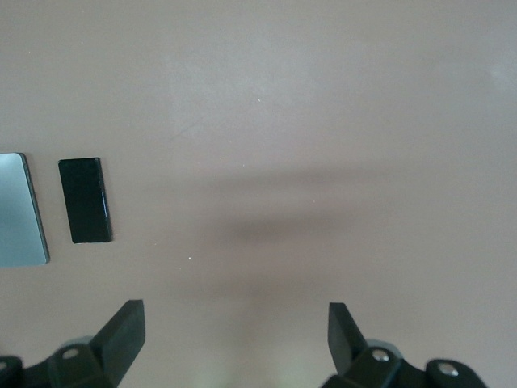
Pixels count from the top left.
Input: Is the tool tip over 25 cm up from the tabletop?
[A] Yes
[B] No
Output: A
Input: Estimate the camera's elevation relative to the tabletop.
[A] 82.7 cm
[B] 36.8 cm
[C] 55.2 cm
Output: C
